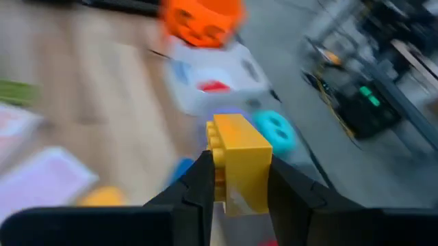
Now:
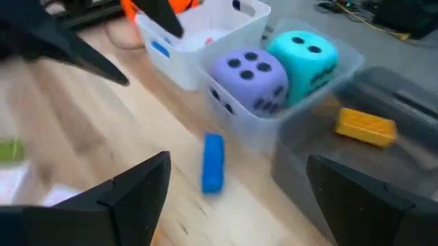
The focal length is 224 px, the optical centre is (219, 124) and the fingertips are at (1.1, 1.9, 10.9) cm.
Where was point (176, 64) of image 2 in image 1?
[186, 94]
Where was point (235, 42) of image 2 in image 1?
[234, 101]
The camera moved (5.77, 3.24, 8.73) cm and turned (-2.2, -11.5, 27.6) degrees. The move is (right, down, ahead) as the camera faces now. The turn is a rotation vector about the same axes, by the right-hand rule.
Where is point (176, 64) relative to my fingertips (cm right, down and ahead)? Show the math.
Same point in image 1: (186, 94)
Lens distortion: small
Corrected for the turn = (186, 94) rotated by (2.2, 11.5, -27.6) degrees = (217, 94)
Shift in x = 217 - 176 = 41 px
Pixels from centre = 217 - 219 = -2 px
Depth = (focal length * move right - pixels from centre * move ahead) / shift = (224 * 5.77 - (-2) * 8.73) / 41 = (1292.48 - (-17.46)) / 41 = 1309.94 / 41 = 31.9 cm
Right of the camera: about -6.3 cm
Down from the camera: about -8.6 cm
From the fingertips = (right, down, depth) - fingertips = (-6.3, -8.6, 31.9) - (1.1, 1.9, 10.9) = (-7.4, -10.5, 21.0) cm
Is that point where the fingertips would close? no
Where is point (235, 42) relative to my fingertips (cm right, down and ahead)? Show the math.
Same point in image 1: (234, 101)
Lens distortion: small
Corrected for the turn = (234, 101) rotated by (2.2, 11.5, -27.6) degrees = (264, 76)
Shift in y = 76 - 42 = 34 px
Pixels from centre = 76 - 124 = -48 px
Depth = (focal length * move down - pixels from centre * move ahead) / shift = (224 * 3.24 - (-48) * 8.73) / 34 = (725.76 - (-419.04)) / 34 = 1144.8 / 34 = 33.7 cm
Right of the camera = (x - centre x) * depth / focal length = (235 - 219) * 33.7 / 224 = 2.4 cm
Down from the camera = (y - centre y) * depth / focal length = (42 - 124) * 33.7 / 224 = -12.3 cm
From the fingertips = (right, down, depth) - fingertips = (2.4, -12.3, 33.7) - (1.1, 1.9, 10.9) = (1.3, -14.2, 22.8) cm
Is that point where the fingertips would close? no
